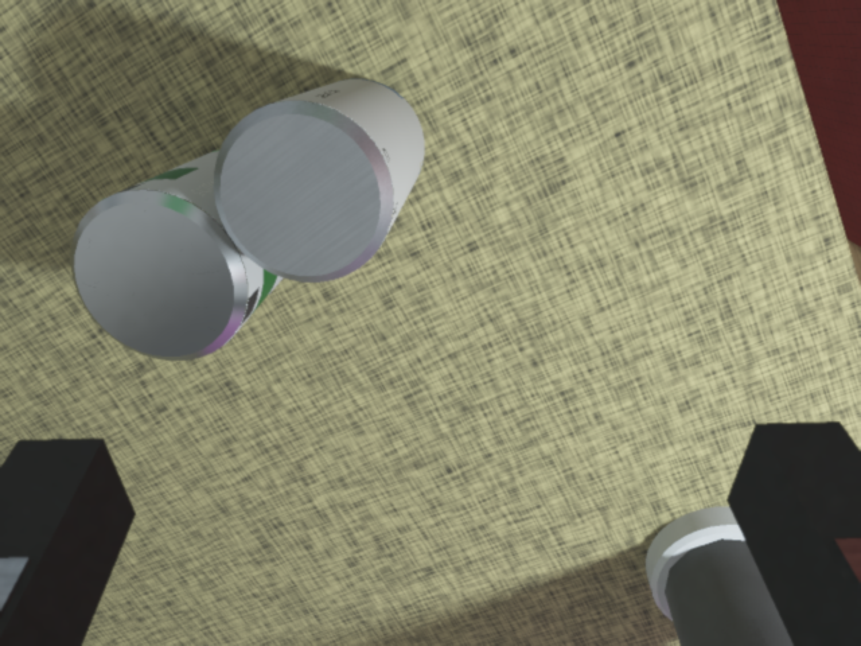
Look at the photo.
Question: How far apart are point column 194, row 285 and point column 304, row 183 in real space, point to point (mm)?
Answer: 69

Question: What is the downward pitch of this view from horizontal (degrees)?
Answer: 66

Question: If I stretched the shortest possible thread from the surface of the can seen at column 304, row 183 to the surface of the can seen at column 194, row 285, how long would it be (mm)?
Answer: 6

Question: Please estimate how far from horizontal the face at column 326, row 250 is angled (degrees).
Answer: 0

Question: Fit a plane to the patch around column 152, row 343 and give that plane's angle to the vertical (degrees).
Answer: 90

